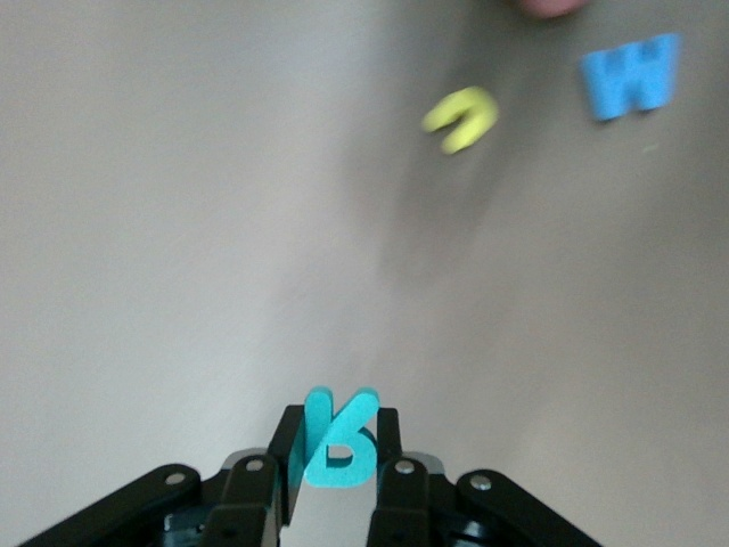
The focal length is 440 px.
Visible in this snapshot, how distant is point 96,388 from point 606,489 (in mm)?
327

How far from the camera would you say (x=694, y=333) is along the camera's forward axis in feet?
0.807

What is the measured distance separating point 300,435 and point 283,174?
0.450 ft

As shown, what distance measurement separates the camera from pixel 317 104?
0.718 feet

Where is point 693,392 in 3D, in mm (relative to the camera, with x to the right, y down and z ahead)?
(191, 67, 257)

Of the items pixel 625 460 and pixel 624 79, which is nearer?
pixel 624 79

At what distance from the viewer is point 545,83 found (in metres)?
0.213

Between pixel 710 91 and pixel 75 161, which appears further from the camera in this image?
pixel 75 161

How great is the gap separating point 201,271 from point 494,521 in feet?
0.658

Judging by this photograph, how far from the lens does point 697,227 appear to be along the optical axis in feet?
0.752

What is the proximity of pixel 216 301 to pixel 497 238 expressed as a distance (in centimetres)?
15.9

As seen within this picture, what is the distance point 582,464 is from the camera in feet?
0.899

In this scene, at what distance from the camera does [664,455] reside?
270 mm

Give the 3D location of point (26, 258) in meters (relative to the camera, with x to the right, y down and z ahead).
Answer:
(-0.193, -0.012, 0.248)

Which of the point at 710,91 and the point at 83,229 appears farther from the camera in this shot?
the point at 83,229

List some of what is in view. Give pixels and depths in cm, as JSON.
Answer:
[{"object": "teal letter", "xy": [343, 423], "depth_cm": 14.4}]

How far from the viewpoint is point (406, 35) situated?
209 mm

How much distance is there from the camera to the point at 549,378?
258 mm
